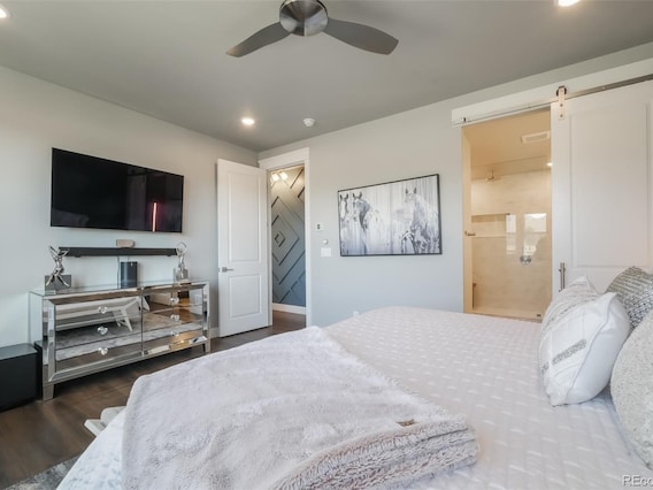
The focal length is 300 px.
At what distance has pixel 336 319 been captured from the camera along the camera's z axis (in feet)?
12.5

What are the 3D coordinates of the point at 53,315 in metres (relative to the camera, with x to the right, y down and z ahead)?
(-2.04, 0.53, 2.29)

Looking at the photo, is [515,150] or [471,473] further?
[515,150]

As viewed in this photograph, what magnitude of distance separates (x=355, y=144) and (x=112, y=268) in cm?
293

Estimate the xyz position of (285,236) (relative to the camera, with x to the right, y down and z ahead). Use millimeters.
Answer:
(-790, -165, 5885)

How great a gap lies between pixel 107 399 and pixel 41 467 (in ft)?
2.54

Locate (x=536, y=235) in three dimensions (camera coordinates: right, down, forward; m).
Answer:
(3.37, -0.16, 4.85)

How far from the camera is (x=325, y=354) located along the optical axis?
1.25 meters

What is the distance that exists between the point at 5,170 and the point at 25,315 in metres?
1.18

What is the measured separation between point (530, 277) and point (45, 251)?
6.11 metres

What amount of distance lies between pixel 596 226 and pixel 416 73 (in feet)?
6.15

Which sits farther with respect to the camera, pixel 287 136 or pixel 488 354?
pixel 287 136

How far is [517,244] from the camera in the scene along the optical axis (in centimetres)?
499

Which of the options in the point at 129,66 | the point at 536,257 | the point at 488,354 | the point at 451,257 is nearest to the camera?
the point at 488,354

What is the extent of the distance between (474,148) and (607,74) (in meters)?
1.86

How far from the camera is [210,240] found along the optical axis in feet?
12.9

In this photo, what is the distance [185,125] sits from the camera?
142 inches

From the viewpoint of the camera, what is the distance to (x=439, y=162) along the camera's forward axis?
3.08m

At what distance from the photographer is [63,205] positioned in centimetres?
265

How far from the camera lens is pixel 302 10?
1.67 meters

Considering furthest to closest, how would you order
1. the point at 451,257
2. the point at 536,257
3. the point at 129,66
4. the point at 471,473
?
the point at 536,257 → the point at 451,257 → the point at 129,66 → the point at 471,473

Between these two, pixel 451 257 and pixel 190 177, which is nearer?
pixel 451 257

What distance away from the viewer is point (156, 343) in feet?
9.76
